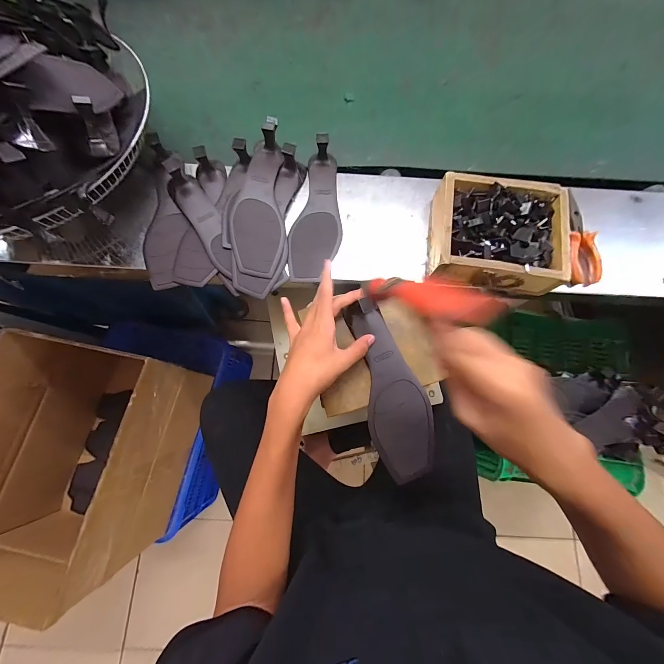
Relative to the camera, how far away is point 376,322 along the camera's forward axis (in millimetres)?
389

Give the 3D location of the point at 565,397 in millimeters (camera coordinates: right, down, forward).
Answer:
(464, 130, 574)

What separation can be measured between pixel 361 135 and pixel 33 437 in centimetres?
99.9

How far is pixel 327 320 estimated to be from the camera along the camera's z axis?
13.70 inches

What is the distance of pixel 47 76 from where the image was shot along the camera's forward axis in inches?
13.79

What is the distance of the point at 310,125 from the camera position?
1.826ft

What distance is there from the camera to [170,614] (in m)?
1.004

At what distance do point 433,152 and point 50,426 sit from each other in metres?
1.073

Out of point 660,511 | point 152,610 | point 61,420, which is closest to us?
point 61,420

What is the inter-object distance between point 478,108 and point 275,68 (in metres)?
0.416

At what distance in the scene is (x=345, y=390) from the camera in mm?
381

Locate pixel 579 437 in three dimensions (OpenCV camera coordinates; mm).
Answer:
(208, 89, 243)

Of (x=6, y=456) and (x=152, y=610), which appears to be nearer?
(x=6, y=456)

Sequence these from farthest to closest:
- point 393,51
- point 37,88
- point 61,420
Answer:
point 61,420
point 393,51
point 37,88

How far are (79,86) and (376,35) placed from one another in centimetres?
55.5

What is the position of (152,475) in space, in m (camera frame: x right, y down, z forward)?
(-0.415, 0.332, 0.669)

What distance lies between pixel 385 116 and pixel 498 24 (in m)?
0.331

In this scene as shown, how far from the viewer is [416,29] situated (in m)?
0.609

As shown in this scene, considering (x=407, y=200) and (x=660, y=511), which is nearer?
(x=407, y=200)

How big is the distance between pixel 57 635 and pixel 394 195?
1.905 meters

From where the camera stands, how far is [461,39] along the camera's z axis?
594 millimetres

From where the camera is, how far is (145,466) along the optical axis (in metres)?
0.627

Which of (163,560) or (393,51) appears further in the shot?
(163,560)
